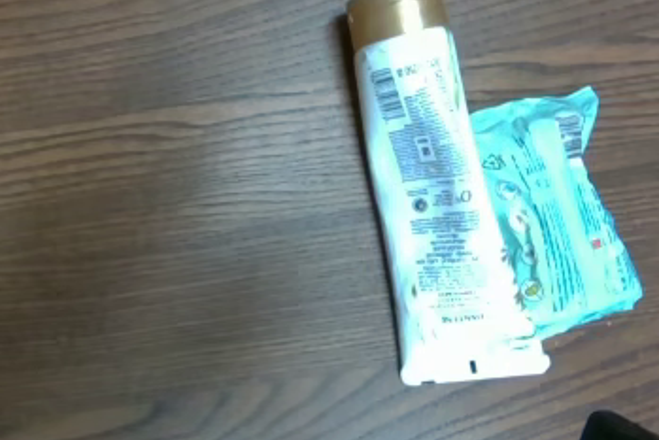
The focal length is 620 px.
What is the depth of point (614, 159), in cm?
34.6
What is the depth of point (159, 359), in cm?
34.8
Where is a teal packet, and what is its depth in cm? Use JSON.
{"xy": [567, 253], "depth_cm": 31.8}
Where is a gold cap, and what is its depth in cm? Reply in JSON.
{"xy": [395, 8], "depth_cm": 29.3}
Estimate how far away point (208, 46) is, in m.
0.335
